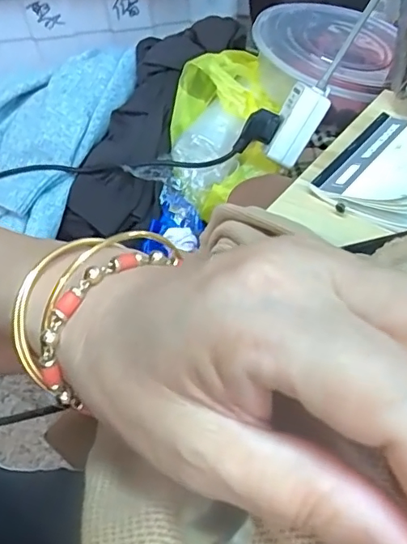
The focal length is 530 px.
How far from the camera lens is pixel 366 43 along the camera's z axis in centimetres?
68.0

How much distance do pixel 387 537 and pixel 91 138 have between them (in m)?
0.65

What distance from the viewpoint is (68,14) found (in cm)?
109.9

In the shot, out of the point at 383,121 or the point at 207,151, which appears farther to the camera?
the point at 207,151

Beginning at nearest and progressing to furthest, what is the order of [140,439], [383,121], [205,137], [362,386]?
[362,386], [140,439], [383,121], [205,137]

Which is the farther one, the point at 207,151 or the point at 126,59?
the point at 126,59

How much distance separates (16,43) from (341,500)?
1253mm

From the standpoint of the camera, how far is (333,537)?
120 mm

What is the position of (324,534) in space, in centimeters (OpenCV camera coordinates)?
(2.7, 5.9, 12.2)

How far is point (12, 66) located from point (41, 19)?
0.452ft

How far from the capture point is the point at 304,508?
12.0 cm

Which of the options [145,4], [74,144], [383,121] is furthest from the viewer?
[145,4]

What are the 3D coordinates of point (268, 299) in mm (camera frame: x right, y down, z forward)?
(14, 6, 112)

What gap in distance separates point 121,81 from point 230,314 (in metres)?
0.66

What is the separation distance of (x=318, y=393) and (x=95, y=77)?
0.69 meters

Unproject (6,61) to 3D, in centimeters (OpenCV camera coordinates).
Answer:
(-44.0, -47.1, 117.0)

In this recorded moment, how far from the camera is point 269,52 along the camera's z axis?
0.63 meters

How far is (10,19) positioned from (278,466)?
123.4cm

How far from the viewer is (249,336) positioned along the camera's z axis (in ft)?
0.37

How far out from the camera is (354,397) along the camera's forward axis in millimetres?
105

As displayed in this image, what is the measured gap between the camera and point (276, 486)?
122mm

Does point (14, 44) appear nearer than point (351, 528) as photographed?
No

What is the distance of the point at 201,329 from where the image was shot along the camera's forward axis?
0.392ft
